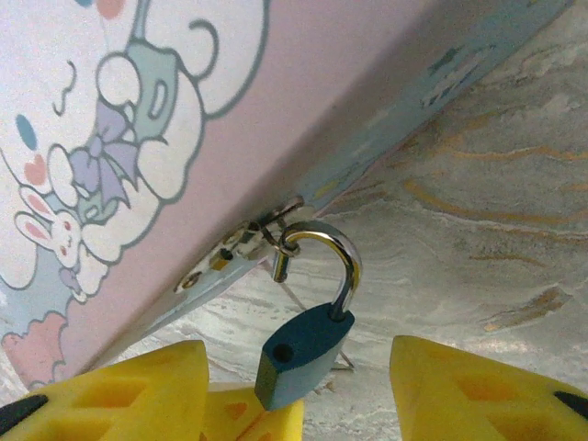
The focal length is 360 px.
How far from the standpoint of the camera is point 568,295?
0.311 ft

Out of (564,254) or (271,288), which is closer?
(564,254)

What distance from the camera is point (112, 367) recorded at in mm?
76

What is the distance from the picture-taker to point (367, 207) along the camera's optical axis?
0.118 m

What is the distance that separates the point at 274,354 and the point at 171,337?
0.426 feet

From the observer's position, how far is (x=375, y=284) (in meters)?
0.123

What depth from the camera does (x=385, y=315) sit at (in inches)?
4.88

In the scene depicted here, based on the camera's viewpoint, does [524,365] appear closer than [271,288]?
Yes

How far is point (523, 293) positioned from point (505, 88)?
5.6 cm

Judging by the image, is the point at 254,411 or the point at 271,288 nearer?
the point at 254,411

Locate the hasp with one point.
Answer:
[243, 242]

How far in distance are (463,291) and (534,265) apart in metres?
0.020

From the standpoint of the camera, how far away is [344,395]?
0.141m

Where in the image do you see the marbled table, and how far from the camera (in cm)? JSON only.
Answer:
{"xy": [495, 185], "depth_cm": 9.8}

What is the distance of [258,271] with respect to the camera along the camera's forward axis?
5.87 inches

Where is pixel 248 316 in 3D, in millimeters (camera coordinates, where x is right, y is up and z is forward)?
(-21, -42, 158)

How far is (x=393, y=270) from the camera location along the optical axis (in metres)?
0.119

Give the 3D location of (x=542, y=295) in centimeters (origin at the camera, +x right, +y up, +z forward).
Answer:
(6.8, -2.1, 9.8)

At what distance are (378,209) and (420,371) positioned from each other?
5.6 centimetres
